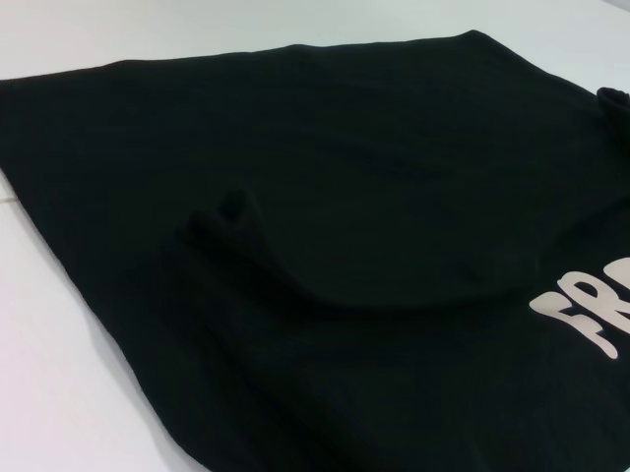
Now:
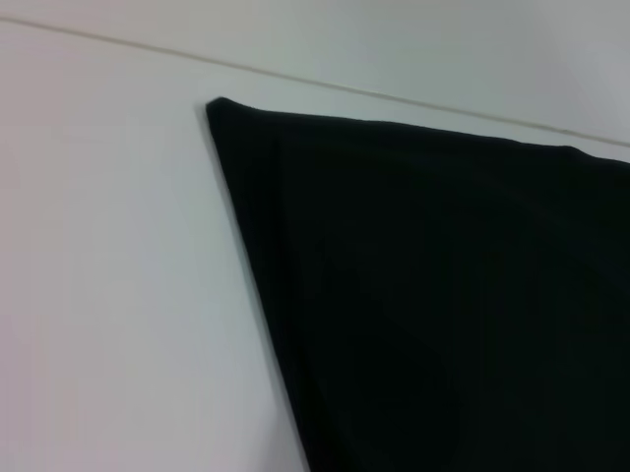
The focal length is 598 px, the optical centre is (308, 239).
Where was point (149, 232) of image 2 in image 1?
[72, 369]
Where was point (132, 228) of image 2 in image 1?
[54, 371]
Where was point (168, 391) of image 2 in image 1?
out of view
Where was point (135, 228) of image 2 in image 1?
[57, 370]
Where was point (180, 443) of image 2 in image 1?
out of view
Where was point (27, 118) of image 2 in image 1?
out of view
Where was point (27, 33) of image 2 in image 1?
out of view
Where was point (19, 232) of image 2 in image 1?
out of view
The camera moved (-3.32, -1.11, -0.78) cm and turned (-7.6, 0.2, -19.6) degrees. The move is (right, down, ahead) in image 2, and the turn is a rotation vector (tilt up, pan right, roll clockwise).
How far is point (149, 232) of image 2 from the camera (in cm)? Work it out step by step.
Same point in image 1: (72, 369)
Lens distortion: small
Without the rotation = (72, 369) rotated by (7.6, -0.2, 19.6) degrees = (56, 204)
Disparity in x = 56 - 149 = -93 px
Pixels from centre = 56 - 308 = -252 px
Depth = (focal length × move right - pixels from centre × move ahead) / disparity = (598 × (-3.32) - (-252) × (-0.78)) / (-93) = (-1985.36 - 196.56) / (-93) = -2181.92 / (-93) = 23.5 cm
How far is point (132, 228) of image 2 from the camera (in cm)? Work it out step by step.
Same point in image 1: (54, 371)
Lens distortion: small
Without the rotation = (54, 371) rotated by (7.6, -0.2, 19.6) degrees = (38, 200)
Disparity in x = 38 - 132 = -94 px
Pixels from centre = 38 - 308 = -270 px
Depth = (focal length × move right - pixels from centre × move ahead) / disparity = (598 × (-3.32) - (-270) × (-0.78)) / (-94) = (-1985.36 - 210.6) / (-94) = -2195.96 / (-94) = 23.4 cm
